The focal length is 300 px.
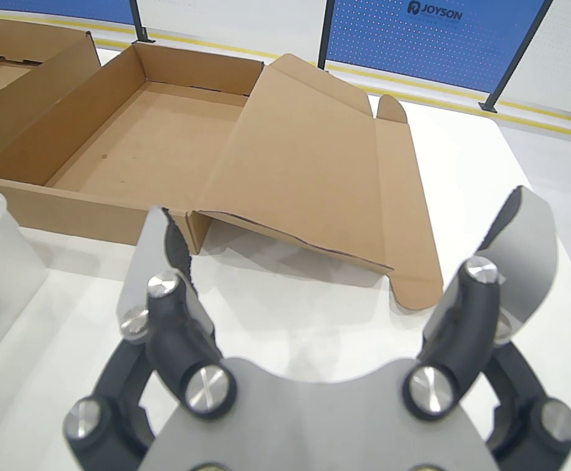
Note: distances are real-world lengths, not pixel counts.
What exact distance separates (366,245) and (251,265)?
0.122 m

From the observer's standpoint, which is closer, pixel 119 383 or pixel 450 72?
pixel 119 383

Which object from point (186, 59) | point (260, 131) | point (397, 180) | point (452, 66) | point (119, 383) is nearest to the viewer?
point (119, 383)

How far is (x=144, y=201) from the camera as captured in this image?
357mm

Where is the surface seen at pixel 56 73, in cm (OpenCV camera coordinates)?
(-34.3, -23.8, 43.3)

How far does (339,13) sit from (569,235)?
204.9 centimetres

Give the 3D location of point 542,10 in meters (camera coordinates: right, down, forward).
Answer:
(1.741, -1.517, 1.518)

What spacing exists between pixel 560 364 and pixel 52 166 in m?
0.601

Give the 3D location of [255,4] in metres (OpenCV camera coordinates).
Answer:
(-0.236, -1.694, 1.971)

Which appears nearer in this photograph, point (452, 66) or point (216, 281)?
point (216, 281)

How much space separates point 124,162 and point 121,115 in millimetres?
108

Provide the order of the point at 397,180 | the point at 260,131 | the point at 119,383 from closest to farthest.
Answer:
the point at 119,383 → the point at 260,131 → the point at 397,180

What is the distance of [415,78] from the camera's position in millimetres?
2161

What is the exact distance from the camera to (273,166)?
325 millimetres

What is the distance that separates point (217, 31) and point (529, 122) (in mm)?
2624

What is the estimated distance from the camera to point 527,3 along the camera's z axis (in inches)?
59.68

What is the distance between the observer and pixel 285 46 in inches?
85.76

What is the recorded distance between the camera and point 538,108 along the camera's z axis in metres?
2.118

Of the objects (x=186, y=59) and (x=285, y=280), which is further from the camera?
(x=186, y=59)

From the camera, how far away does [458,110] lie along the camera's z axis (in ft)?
6.703

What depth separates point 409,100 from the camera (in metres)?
2.058

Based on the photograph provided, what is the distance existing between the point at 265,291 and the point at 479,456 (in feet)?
0.848

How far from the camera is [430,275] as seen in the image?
1.033ft
